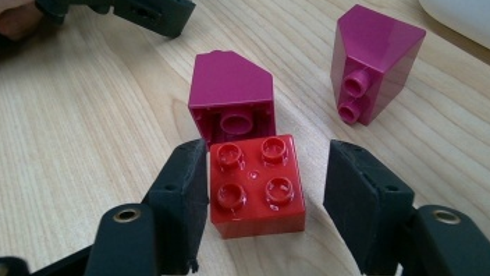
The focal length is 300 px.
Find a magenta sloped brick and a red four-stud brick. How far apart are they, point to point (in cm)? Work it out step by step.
Magenta sloped brick: at (230, 103), depth: about 10.9 cm
Red four-stud brick: at (258, 187), depth: about 10.4 cm
Offset across the image: about 3.1 cm
Depth offset = 10.9 - 10.4 = 0.5 cm
Straight-line distance = sqrt(offset across the image^2 + depth offset^2) = sqrt(3.1^2 + 0.5^2) = 3.1 cm
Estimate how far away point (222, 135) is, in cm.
13.1
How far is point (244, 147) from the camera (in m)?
0.11
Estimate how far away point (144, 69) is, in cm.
17.5
